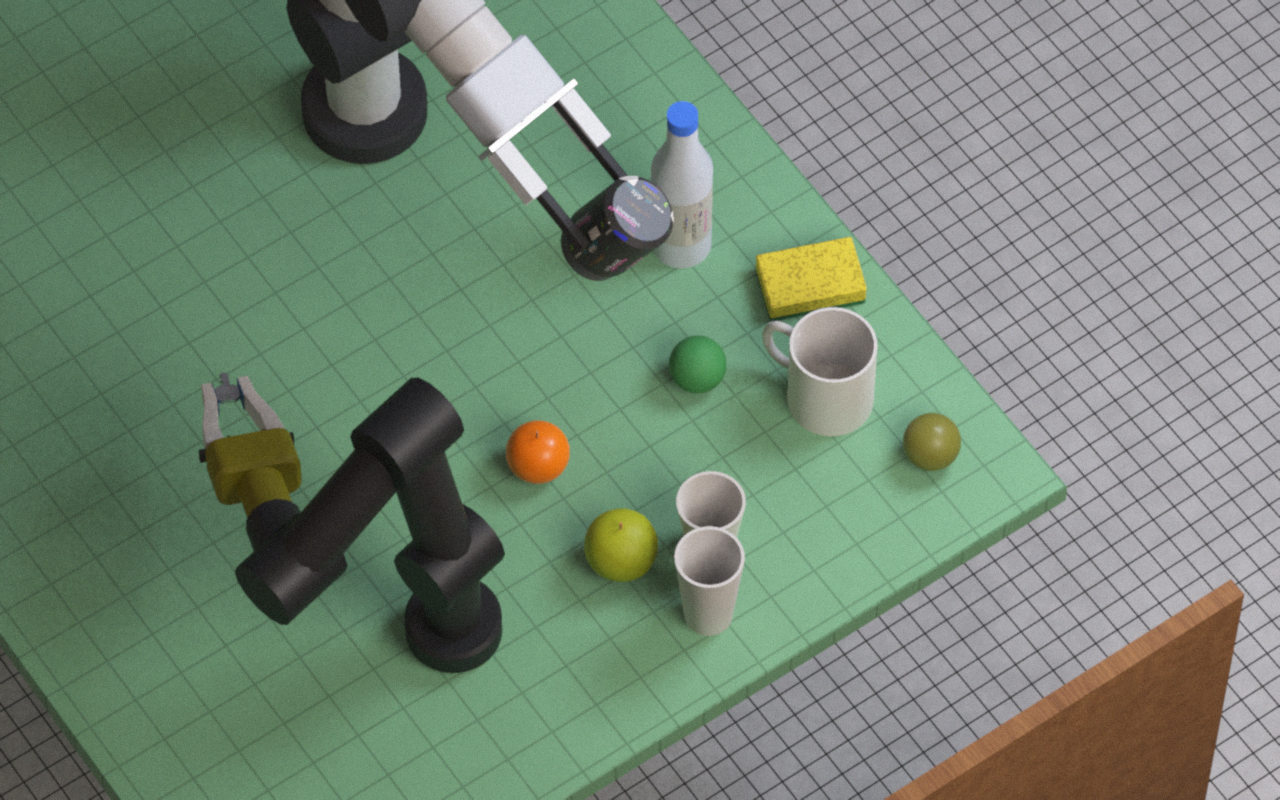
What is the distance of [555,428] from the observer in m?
5.468

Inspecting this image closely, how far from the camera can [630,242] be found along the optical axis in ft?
16.984

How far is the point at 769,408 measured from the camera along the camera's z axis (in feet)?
18.162

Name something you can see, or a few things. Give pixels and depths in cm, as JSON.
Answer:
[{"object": "jar", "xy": [619, 228], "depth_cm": 517.3}, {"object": "mug", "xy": [828, 369], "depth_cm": 555.3}]

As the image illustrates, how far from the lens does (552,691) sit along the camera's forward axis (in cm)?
537.7

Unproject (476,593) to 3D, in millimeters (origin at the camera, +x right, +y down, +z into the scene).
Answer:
(-153, 182, 5320)

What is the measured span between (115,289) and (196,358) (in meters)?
0.115

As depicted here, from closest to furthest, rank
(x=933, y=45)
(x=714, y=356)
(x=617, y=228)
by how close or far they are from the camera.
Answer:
(x=617, y=228), (x=714, y=356), (x=933, y=45)

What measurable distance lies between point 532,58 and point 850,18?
140.1 cm

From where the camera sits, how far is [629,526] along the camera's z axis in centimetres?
539.4

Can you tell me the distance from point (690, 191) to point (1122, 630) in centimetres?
93.5

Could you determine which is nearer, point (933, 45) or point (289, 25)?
point (289, 25)

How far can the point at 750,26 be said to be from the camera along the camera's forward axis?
656.9 centimetres

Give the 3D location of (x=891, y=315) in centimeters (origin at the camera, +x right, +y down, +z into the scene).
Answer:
(24.8, -8.3, 559.0)

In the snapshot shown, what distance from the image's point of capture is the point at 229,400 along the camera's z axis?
5.398 metres

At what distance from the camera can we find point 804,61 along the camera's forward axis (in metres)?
6.544

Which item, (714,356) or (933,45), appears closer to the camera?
(714,356)

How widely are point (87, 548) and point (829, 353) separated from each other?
0.747 meters
